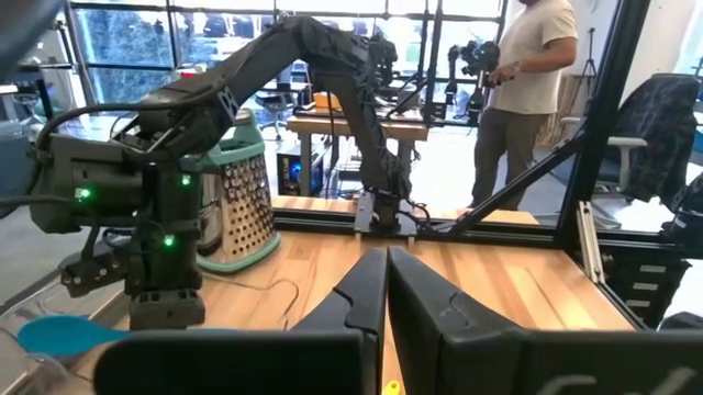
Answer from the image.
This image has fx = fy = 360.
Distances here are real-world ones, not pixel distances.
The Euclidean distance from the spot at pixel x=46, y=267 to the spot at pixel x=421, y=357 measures 2639mm.
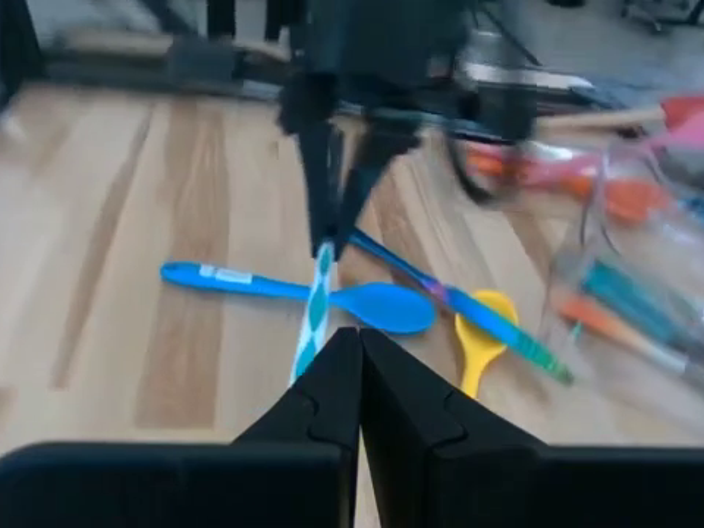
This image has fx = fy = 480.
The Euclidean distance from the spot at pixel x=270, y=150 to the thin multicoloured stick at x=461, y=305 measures 256mm.
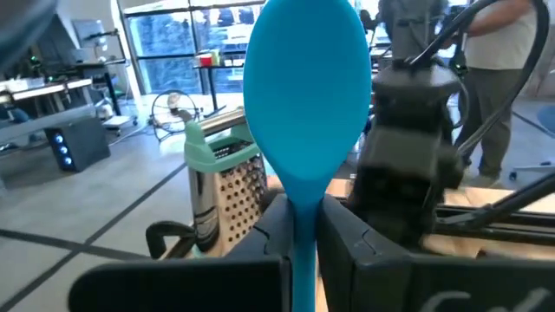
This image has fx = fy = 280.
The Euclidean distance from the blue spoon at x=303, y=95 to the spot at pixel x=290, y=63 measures 10mm.
